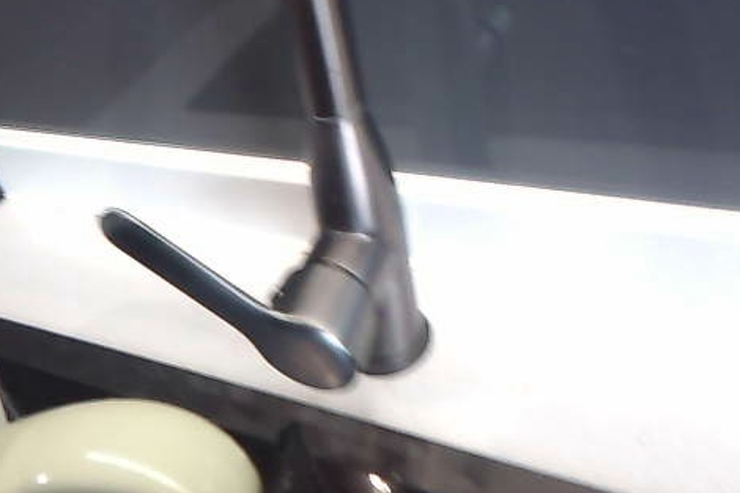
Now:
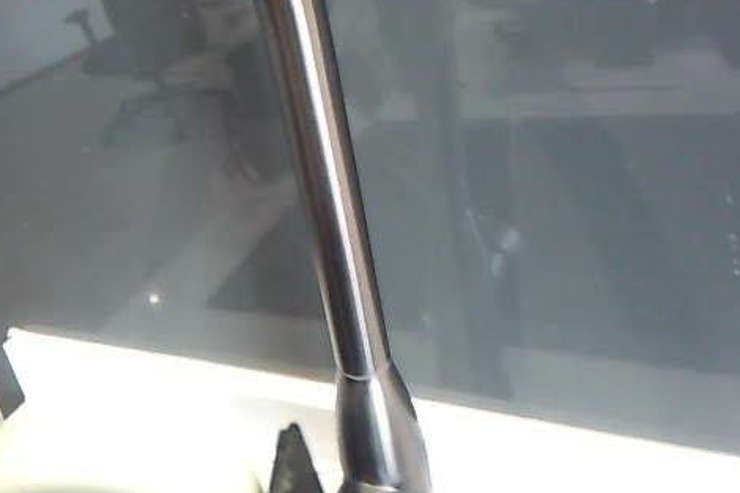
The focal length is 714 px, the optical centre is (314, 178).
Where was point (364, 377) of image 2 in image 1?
[335, 118]
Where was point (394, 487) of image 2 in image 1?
[368, 235]
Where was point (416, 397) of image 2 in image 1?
[396, 171]
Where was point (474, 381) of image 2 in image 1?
[456, 149]
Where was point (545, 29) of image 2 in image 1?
out of view
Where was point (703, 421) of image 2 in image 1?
[691, 175]
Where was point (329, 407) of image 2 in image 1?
[308, 183]
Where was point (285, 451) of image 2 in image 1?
on the gripper
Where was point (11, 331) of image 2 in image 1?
out of view
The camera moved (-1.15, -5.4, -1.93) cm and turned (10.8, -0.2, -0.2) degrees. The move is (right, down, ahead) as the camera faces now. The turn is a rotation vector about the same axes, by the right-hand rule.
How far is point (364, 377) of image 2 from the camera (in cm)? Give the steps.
In image 1: (335, 118)
Lens distortion: small
With the camera's turn undone = (335, 118) rotated by (-10.8, 0.2, 0.2) degrees = (338, 253)
Disparity in y = 253 - 377 = -124 px
Pixels from centre = 253 - 178 = 75 px
Depth = (focal length · move down - pixels from centre · move ahead) / disparity = (714 · (-5.4) - 75 · (-1.93)) / (-124) = (-3855.6 - (-144.75)) / (-124) = -3710.85 / (-124) = 29.9 cm
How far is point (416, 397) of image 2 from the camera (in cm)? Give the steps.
In image 1: (396, 171)
Lens distortion: small
With the camera's turn undone = (396, 171) rotated by (-10.8, 0.2, 0.2) degrees = (400, 307)
Disparity in y = 307 - 397 = -90 px
Pixels from centre = 307 - 178 = 129 px
Depth = (focal length · move down - pixels from centre · move ahead) / disparity = (714 · (-5.4) - 129 · (-1.93)) / (-90) = (-3855.6 - (-248.97)) / (-90) = -3606.63 / (-90) = 40.1 cm
